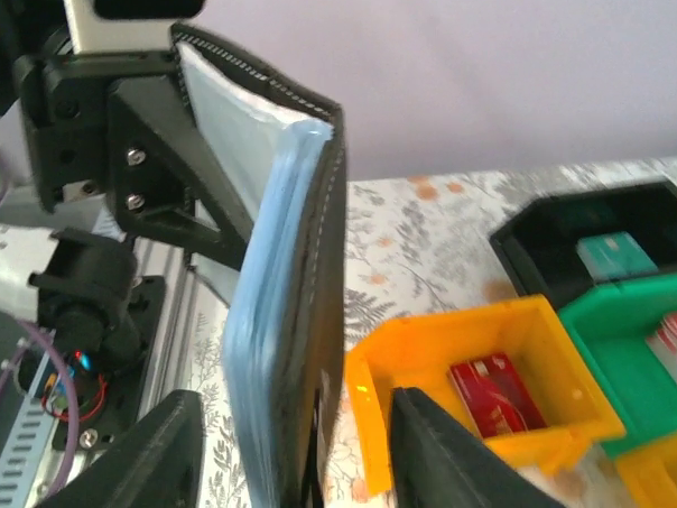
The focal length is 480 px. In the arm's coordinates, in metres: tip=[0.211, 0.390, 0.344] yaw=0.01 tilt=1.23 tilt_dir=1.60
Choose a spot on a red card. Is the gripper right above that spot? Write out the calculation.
Red card: pixel (487, 379)
Where the gripper would land: (302, 414)
Gap right in the picture ~ 0.145 m
Gap up in the picture ~ 0.176 m
Picture right, in the arm's axes = (cos(yaw), sin(yaw)) = (cos(0.01), sin(0.01)) = (1.000, 0.010)
Picture up, in the arm's axes = (-sin(yaw), cos(yaw)) = (-0.010, 1.000)
Move = gap right * picture right + gap up * picture up = 0.145 * (1.000, 0.010) + 0.176 * (-0.010, 1.000) = (0.143, 0.177) m
Goal = tip + move = (0.211, 0.390) + (0.143, 0.177) = (0.354, 0.567) m
Distance to move = sqrt(0.143**2 + 0.177**2) = 0.228 m
Lined up (within 0.02 m)? 0.228 >= 0.02, so no
